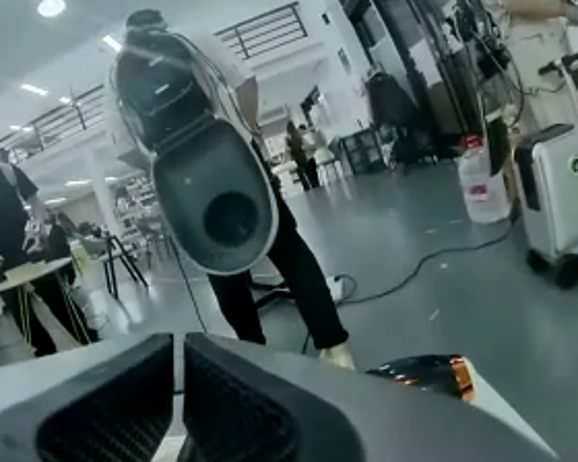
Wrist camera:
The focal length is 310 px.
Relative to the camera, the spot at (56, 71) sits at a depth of 5.00 meters.
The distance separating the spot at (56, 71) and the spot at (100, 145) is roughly 2.16 meters.
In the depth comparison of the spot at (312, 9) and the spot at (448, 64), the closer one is the spot at (448, 64).
